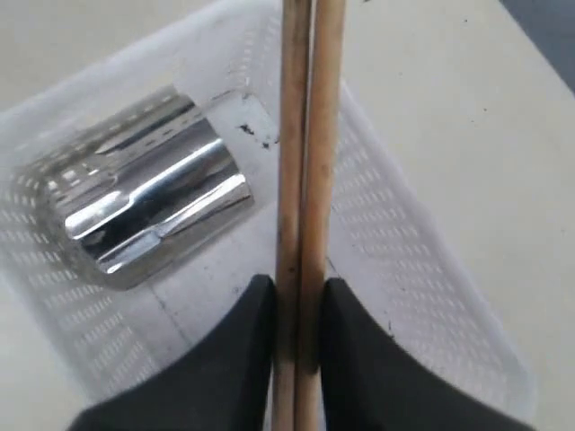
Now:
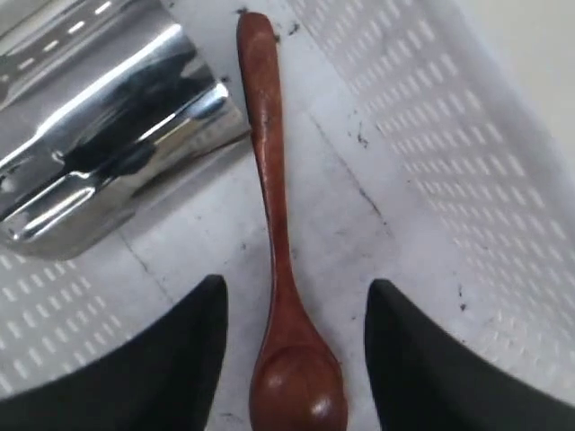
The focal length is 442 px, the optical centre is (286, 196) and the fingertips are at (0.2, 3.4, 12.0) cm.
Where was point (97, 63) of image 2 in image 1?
[169, 158]
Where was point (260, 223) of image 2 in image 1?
[248, 272]
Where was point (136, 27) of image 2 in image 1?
[194, 138]
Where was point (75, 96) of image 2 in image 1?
[156, 178]
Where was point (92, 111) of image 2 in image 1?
[166, 188]
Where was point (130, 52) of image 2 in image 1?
[190, 152]
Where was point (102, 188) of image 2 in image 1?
[165, 238]
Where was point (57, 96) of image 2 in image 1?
[144, 178]
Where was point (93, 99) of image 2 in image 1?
[167, 180]
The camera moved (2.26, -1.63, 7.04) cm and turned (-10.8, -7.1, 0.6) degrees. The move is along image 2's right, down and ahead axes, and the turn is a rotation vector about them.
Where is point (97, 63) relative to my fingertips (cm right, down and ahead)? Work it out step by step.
Same point in image 1: (169, 158)
Lens distortion: small
Without the rotation = (169, 158) rotated by (10.8, 7.1, -0.6) degrees = (222, 75)
Shift in x = 222 - 97 = 125 px
Pixels from centre = 222 - 286 = -64 px
Depth = (focal length * move right - pixels from centre * move ahead) / shift = (442 * 2.26 - (-64) * 7.04) / 125 = (998.92 - (-450.56)) / 125 = 1449.48 / 125 = 11.6 cm
Right of the camera = (x - centre x) * depth / focal length = (97 - 286) * 11.6 / 442 = -5.0 cm
Down from the camera = (y - centre y) * depth / focal length = (63 - 196) * 11.6 / 442 = -3.5 cm
From the fingertips = (right, down, depth) - fingertips = (-5.0, -3.5, 11.6) - (0.2, 3.4, 12.0) = (-5.2, -6.9, -0.4) cm
Between the fingers? no
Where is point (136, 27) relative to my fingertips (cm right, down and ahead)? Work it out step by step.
Same point in image 1: (194, 138)
Lens distortion: small
Without the rotation = (194, 138) rotated by (10.8, 7.1, -0.6) degrees = (246, 53)
Shift in x = 246 - 136 = 110 px
Pixels from centre = 246 - 286 = -40 px
Depth = (focal length * move right - pixels from centre * move ahead) / shift = (442 * 2.26 - (-40) * 7.04) / 110 = (998.92 - (-281.6)) / 110 = 1280.52 / 110 = 11.6 cm
Right of the camera = (x - centre x) * depth / focal length = (136 - 286) * 11.6 / 442 = -3.9 cm
Down from the camera = (y - centre y) * depth / focal length = (27 - 196) * 11.6 / 442 = -4.4 cm
From the fingertips = (right, down, depth) - fingertips = (-3.9, -4.4, 11.6) - (0.2, 3.4, 12.0) = (-4.1, -7.8, -0.4) cm
Between the fingers? no
